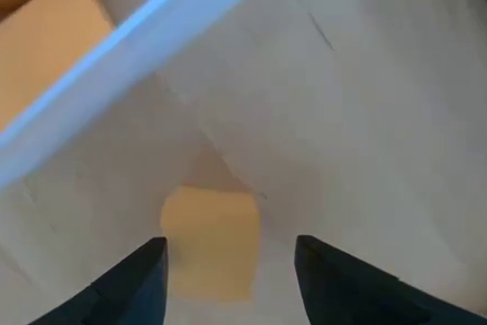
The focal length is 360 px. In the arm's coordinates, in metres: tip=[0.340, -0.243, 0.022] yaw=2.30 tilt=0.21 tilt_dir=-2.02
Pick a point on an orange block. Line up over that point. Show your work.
Orange block: at (210, 242)
Going straight down, the gripper lands at: (234, 243)
Error right in the picture ≈ -0.009 m
Error up in the picture ≈ 0.000 m
Picture right, in the arm's axes = (cos(yaw), sin(yaw)) = (cos(2.30), sin(2.30)) = (-0.666, 0.746)
Picture up, in the arm's axes = (-sin(yaw), cos(yaw)) = (-0.746, -0.666)
Move = error right × picture right + error up × picture up = -0.009 × (-0.666, 0.746) + 0.000 × (-0.746, -0.666) = (0.006, -0.007) m
Target = tip + move = (0.340, -0.243) + (0.006, -0.007) = (0.346, -0.250) m
Length of the move = √(0.006² + (-0.007)²) = 0.009 m
Lined up to begin with (within 0.02 m)? 0.009 < 0.02, so yes
